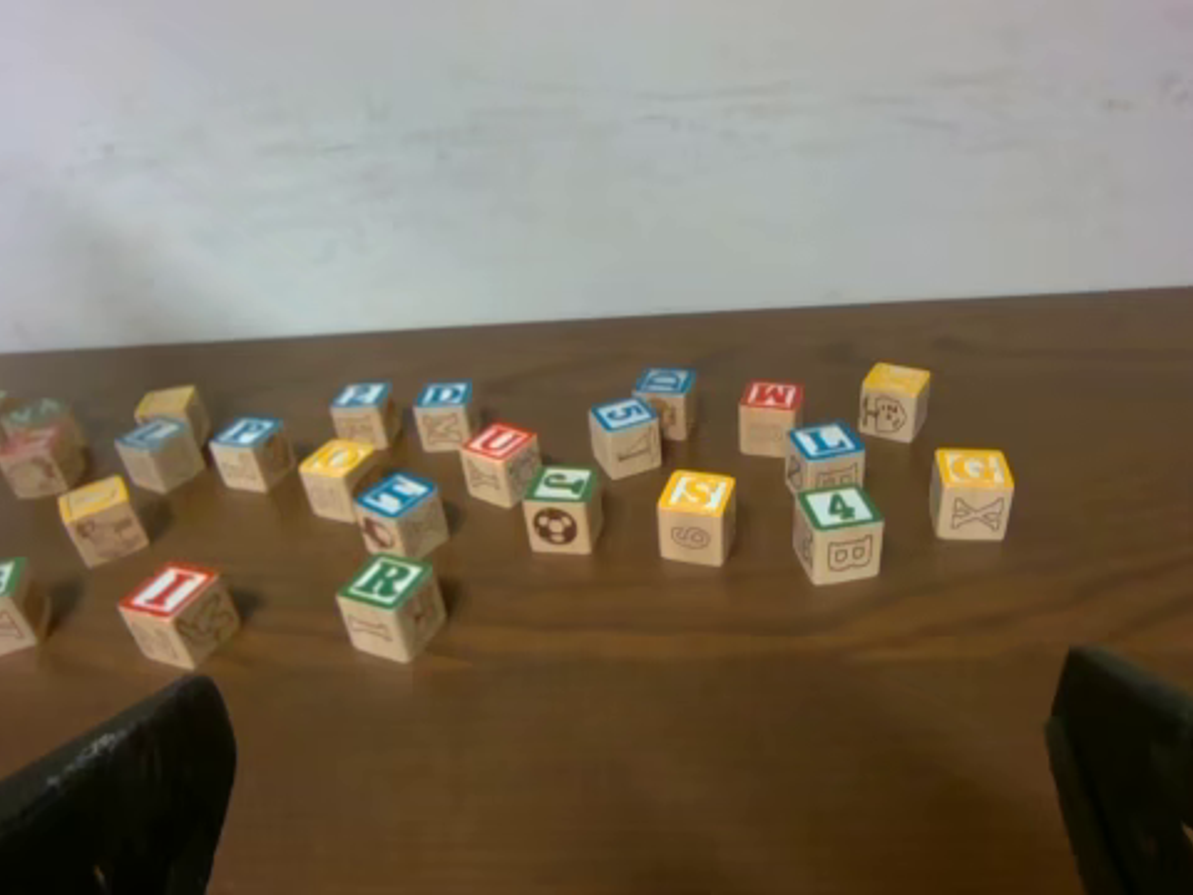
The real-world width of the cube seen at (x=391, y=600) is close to 46 millimetres.
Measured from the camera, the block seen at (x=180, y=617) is 327 millimetres away.
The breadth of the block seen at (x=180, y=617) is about 44 millimetres.
